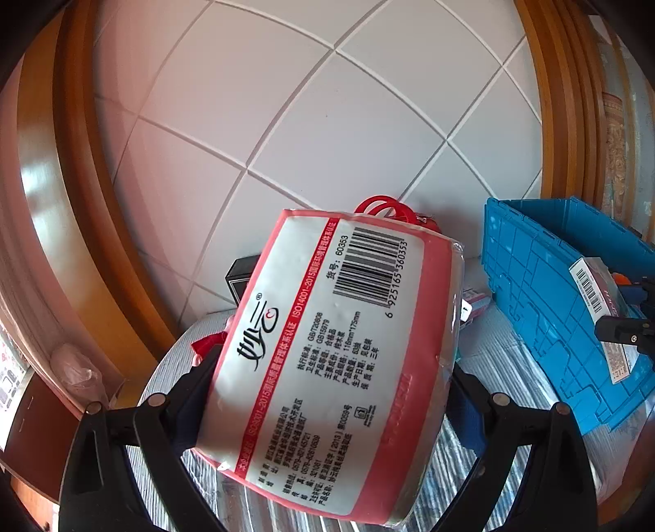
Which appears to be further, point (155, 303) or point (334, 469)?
point (155, 303)

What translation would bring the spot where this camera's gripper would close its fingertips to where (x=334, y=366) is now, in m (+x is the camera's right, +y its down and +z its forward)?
(0.002, -0.007, -0.053)

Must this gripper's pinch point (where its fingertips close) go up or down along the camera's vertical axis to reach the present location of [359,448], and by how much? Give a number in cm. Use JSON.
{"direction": "down", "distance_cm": 1.8}

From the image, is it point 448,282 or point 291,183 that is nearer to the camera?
point 448,282

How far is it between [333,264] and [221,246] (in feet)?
2.30

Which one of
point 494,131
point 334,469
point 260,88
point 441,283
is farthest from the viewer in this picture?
point 494,131

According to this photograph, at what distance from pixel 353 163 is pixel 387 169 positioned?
10.2 cm

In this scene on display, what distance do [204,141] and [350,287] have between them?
680mm

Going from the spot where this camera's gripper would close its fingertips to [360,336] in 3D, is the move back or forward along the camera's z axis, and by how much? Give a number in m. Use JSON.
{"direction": "back", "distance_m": 0.050}

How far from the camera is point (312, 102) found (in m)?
0.54

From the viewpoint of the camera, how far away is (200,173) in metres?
0.59

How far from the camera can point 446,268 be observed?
8.8 cm

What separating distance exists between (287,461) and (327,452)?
0.01m

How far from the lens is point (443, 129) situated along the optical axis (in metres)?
0.60

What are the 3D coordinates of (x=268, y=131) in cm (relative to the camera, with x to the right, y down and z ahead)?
(-15.3, -38.1, 56.6)

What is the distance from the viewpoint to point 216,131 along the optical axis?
54.2 centimetres

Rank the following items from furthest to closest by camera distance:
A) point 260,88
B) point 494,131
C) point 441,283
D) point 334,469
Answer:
point 494,131 > point 260,88 > point 441,283 > point 334,469

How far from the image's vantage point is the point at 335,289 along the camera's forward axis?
8.7 centimetres

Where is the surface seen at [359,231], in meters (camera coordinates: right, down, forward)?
(0.012, -0.018, 0.096)

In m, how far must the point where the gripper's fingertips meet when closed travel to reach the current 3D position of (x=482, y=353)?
0.54

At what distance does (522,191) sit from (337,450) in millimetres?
1067

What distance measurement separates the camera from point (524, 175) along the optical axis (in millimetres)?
685

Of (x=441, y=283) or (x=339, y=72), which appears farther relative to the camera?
(x=339, y=72)

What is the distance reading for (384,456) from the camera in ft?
0.21

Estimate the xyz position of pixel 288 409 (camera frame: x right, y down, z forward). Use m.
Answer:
(-0.012, 0.042, 0.072)

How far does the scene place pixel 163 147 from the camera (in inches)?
20.78

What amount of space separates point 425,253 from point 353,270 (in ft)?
0.10
